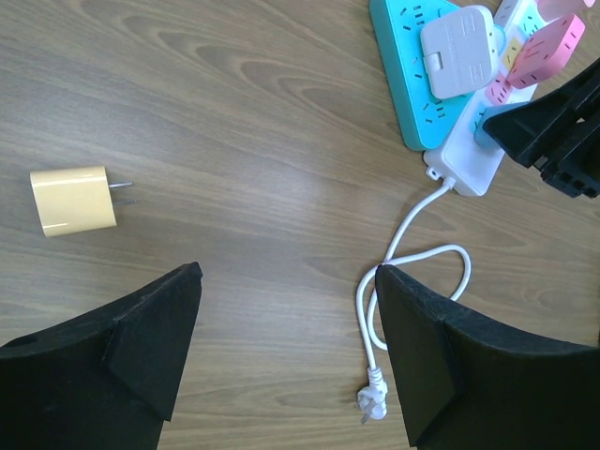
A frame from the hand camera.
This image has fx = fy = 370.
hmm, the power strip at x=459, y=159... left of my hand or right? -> Right
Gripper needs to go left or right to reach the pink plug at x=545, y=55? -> Right
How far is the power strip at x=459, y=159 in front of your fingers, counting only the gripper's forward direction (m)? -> 0.205 meters
